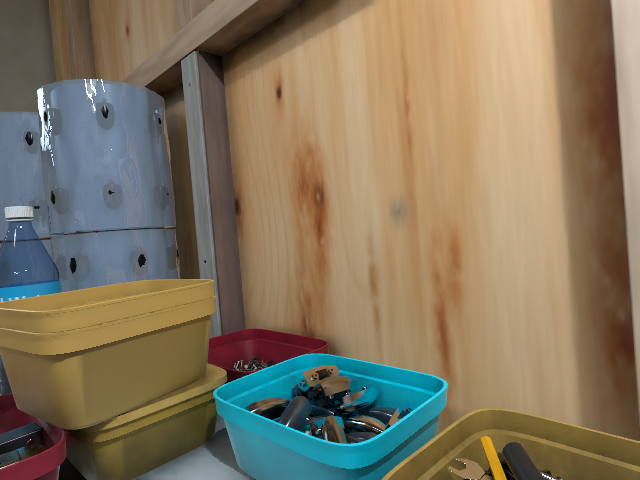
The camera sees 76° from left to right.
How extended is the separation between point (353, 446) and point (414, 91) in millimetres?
370

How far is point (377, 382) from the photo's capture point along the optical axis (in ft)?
1.47

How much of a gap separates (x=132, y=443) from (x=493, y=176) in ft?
1.43

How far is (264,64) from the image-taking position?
0.65m

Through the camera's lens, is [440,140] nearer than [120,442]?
No

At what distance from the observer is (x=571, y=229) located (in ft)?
1.20

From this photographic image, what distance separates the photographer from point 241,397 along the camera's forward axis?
435 mm

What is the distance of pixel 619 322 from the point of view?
1.133 ft

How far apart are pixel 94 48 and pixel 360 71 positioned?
1005mm

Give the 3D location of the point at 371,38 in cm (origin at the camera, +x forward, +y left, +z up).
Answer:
(50.0, -6.3, 24.6)

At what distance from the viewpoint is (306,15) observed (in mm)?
574

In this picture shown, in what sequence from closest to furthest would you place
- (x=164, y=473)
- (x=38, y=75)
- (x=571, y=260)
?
(x=571, y=260), (x=164, y=473), (x=38, y=75)

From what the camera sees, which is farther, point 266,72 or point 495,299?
point 266,72

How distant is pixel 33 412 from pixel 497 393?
17.62 inches

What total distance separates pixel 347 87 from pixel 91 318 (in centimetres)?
39.6

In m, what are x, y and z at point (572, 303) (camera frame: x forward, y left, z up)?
(0.369, -0.228, -0.057)

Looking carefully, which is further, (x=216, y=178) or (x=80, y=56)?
(x=80, y=56)

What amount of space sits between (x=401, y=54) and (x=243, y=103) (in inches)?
12.32

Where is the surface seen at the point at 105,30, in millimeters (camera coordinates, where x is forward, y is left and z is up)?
(1096, 575, 561)

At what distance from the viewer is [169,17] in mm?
847

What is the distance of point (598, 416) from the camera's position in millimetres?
361

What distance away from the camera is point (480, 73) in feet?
1.35

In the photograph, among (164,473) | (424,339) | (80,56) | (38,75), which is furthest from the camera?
(38,75)
